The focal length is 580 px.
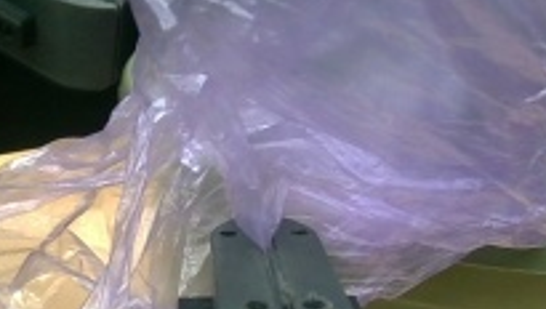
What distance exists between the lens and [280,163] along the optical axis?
108 millimetres

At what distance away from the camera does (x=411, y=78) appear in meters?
0.112

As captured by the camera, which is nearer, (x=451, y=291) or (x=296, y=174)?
(x=296, y=174)

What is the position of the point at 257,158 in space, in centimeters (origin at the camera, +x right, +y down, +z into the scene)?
(-0.3, 0.1, 10.7)

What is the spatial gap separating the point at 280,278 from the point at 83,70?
0.280ft

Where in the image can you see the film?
(366, 73)

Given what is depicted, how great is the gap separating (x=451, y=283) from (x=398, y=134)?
0.058 m

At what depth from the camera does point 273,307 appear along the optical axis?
78 mm

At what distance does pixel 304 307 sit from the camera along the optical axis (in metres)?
0.078

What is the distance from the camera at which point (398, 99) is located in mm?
112

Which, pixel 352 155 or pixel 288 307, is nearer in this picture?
pixel 288 307

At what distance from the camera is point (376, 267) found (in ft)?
0.373

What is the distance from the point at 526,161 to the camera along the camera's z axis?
0.116 meters

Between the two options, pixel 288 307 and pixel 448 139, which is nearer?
pixel 288 307

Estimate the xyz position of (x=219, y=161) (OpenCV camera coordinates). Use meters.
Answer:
(-0.010, 0.001, 0.107)

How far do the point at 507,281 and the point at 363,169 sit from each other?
0.065 m

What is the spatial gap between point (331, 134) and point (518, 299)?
0.081 meters

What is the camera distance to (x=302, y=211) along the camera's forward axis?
0.109m
